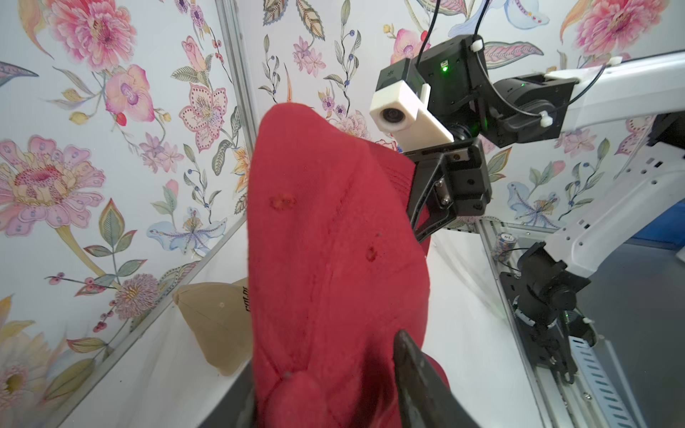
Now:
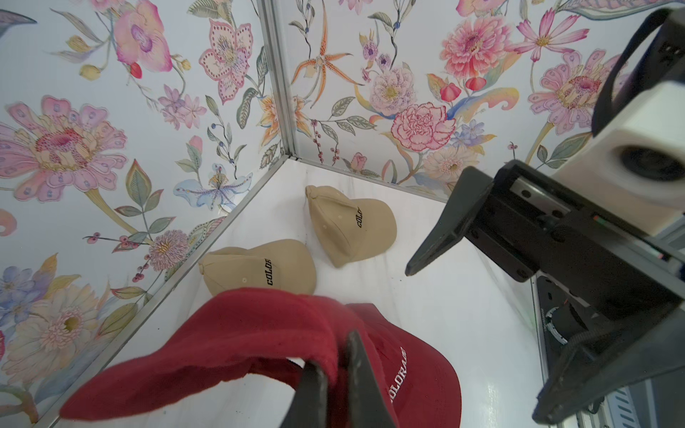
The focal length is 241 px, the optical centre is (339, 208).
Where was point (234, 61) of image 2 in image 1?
[210, 116]
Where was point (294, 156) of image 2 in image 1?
hidden
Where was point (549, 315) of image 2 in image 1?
[515, 302]
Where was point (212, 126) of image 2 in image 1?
[188, 172]
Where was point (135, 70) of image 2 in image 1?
[121, 118]
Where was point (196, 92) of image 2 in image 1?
[175, 140]
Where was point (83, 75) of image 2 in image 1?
[72, 120]
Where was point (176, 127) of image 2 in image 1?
[154, 170]
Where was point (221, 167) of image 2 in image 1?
[196, 211]
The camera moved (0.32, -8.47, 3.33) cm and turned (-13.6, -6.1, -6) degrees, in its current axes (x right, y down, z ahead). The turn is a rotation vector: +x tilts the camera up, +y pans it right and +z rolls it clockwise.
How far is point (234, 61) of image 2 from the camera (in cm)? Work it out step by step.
Same point in image 1: (210, 116)
Lens distortion: small, but non-square pixels can throw off triangulation
Depth ≈ 57.2 cm
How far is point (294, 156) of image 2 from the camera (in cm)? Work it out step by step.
Same point in image 1: hidden, so can't triangulate
Depth ≈ 87.7 cm
